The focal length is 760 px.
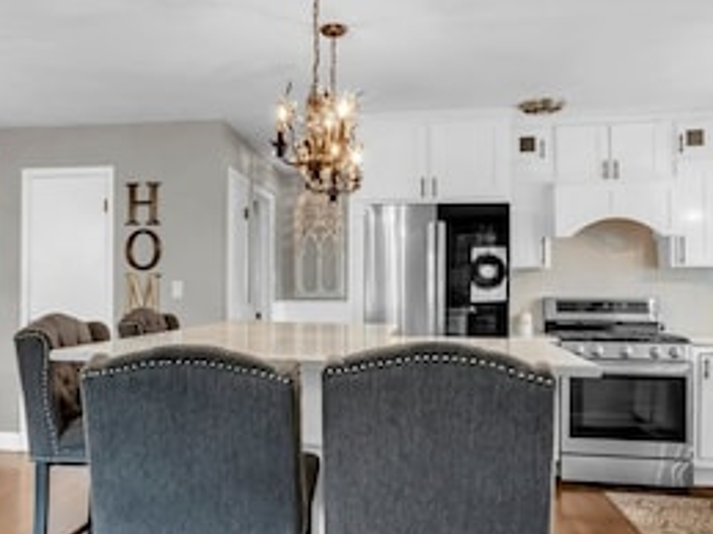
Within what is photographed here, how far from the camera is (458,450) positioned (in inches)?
64.1

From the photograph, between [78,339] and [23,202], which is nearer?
[78,339]

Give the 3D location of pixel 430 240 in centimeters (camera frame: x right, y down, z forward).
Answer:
(46, -17, 506)

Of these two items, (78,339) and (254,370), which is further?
(78,339)

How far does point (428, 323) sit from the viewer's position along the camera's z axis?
505 cm

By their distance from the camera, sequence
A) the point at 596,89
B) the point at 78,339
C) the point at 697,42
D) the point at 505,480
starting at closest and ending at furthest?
the point at 505,480 < the point at 78,339 < the point at 697,42 < the point at 596,89

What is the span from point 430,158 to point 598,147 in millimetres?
1112

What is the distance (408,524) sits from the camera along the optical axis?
1.67 m

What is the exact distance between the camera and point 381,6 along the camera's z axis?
3156mm

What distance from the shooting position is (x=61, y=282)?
5.27 meters

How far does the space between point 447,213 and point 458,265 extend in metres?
0.35

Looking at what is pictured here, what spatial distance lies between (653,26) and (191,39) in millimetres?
2078

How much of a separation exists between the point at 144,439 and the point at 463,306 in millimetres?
3589

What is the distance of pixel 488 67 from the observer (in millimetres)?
4114

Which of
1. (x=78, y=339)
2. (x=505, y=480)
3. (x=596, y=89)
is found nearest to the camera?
(x=505, y=480)

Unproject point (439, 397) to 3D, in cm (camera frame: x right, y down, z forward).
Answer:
(16, 27, 162)

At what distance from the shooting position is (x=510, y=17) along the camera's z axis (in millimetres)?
3370

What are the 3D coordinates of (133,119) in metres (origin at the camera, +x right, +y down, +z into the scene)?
(-1.56, -1.02, 5.14)

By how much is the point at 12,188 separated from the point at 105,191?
0.72m

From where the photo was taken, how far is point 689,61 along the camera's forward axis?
410 centimetres

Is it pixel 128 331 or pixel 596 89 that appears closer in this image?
pixel 128 331

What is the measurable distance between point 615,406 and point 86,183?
3.79 meters

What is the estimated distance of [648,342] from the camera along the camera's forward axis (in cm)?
491
